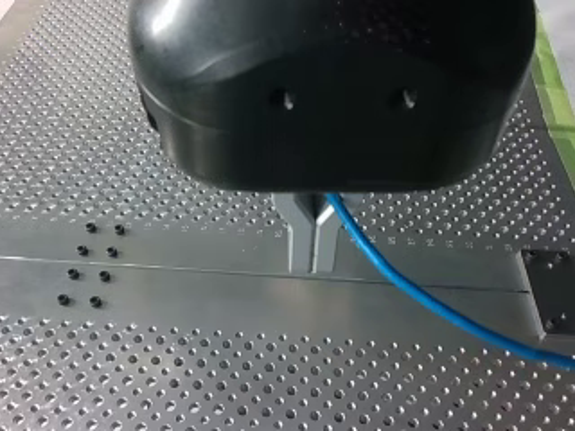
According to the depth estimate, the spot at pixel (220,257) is 0.55 metres from the camera.
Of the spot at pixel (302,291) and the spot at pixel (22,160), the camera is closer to the spot at pixel (302,291).
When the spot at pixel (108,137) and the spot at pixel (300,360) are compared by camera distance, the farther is the spot at pixel (108,137).
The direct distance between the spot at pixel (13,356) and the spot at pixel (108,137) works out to 0.30 metres.
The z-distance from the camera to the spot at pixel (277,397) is 0.45 metres.
